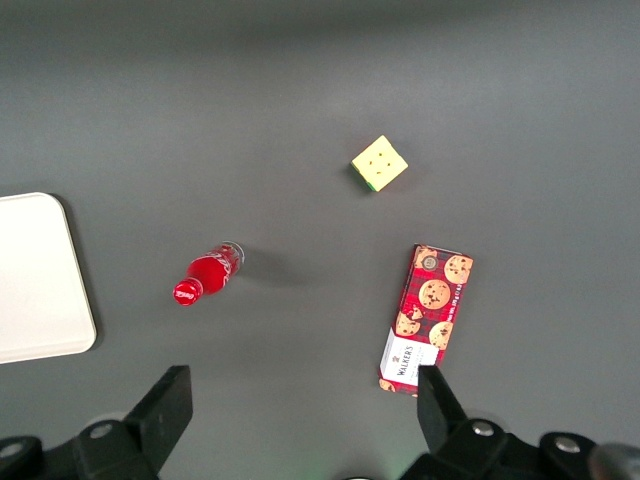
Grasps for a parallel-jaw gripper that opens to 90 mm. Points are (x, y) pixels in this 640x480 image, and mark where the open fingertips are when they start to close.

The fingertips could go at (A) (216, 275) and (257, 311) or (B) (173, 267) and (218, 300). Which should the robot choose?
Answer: B

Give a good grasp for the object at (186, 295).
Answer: [[179, 271], [208, 301]]

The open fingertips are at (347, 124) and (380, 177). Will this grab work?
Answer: No

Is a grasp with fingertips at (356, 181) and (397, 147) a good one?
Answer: Yes

